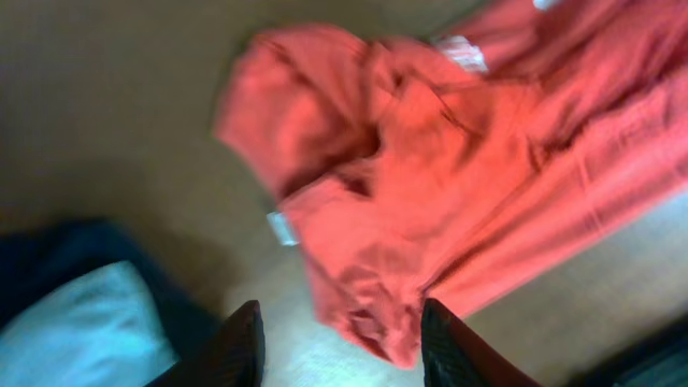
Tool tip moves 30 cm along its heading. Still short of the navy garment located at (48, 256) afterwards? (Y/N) N.
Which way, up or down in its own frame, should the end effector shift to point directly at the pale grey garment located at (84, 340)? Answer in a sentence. In the end effector's frame, pointing straight at the pale grey garment located at (84, 340) requires the gripper to move down.
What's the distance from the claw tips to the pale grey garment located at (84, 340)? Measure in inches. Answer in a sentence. The straight-line distance between the gripper tips and the pale grey garment located at (84, 340) is 10 in.
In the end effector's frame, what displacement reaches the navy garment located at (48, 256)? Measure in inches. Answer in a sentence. In the end effector's own frame, reaching the navy garment located at (48, 256) takes a move of 9 in left, 4 in down and 6 in forward.
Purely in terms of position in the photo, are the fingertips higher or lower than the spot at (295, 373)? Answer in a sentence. In the photo, the fingertips appear higher than the spot at (295, 373).
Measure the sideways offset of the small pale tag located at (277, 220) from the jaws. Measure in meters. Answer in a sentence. To line the gripper up with the small pale tag located at (277, 220), it needs to move 0.06 m left.
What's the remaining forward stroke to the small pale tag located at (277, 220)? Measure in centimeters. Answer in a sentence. The fingertips would come level with the small pale tag located at (277, 220) after a forward move of 20 cm.
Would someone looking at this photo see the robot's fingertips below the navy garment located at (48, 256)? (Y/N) Y.
